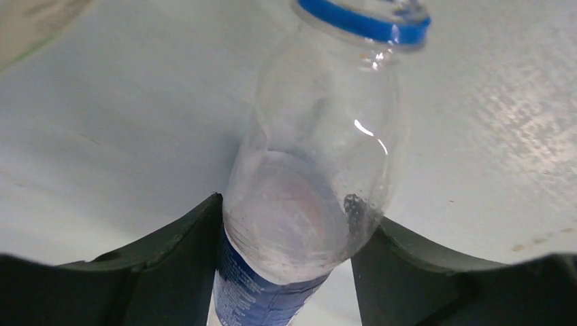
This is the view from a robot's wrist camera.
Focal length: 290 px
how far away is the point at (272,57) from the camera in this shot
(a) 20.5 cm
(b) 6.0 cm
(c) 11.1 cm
c
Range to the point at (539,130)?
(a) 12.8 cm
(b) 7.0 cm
a
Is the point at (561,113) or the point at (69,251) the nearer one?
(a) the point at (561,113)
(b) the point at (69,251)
a
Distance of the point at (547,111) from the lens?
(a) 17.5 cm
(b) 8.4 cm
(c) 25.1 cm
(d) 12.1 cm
d
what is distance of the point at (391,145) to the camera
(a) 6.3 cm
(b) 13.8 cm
b
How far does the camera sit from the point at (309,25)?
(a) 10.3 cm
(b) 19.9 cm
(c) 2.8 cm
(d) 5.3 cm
a
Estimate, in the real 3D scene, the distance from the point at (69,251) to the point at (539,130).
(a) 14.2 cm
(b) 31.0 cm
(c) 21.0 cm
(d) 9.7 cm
b
